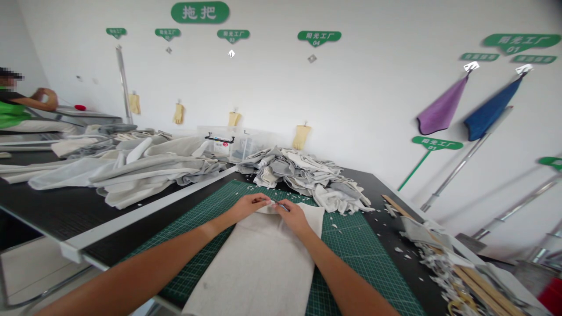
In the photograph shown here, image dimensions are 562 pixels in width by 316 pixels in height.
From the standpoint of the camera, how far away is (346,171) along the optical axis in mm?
1200

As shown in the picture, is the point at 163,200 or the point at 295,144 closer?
the point at 163,200

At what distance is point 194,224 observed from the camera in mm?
386

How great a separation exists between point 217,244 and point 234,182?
35.4 centimetres

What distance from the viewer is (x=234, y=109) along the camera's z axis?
143.2 centimetres

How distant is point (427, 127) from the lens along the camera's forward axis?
3.419ft

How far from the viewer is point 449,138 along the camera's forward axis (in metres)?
1.067

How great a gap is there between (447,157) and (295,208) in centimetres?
153.2

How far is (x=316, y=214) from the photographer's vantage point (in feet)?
1.636

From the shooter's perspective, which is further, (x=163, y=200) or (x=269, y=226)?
(x=163, y=200)

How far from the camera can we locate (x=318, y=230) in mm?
424

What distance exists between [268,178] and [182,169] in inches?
14.84

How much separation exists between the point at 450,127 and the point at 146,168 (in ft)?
6.132

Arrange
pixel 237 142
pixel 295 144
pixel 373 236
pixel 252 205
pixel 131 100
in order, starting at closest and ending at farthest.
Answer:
pixel 252 205 < pixel 373 236 < pixel 237 142 < pixel 295 144 < pixel 131 100

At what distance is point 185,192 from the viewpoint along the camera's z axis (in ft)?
1.761

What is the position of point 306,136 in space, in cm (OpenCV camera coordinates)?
(27.3, -26.5, 131.2)

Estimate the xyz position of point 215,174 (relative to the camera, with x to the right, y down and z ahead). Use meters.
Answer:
(-0.320, 0.118, 0.695)

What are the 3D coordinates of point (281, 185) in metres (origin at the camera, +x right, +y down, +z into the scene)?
(0.016, 0.196, 0.711)

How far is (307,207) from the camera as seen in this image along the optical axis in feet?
1.748

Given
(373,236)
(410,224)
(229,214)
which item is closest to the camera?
(229,214)

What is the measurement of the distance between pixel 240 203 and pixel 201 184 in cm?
30.9

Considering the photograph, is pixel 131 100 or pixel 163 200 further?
pixel 131 100

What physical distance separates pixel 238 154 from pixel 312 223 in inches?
30.49
